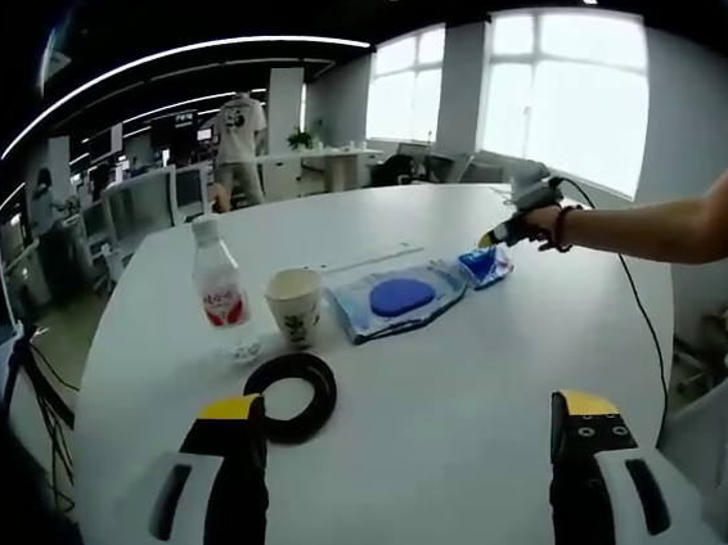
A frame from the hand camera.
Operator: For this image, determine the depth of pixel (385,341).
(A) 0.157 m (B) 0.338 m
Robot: B
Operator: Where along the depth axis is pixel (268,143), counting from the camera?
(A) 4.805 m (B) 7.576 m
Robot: A
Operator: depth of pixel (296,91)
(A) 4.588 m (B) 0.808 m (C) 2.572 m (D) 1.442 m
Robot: A
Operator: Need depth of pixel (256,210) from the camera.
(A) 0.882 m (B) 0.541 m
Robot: A
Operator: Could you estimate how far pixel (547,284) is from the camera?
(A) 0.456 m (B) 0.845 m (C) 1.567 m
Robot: A
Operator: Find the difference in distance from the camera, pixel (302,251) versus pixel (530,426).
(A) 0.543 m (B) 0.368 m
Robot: B
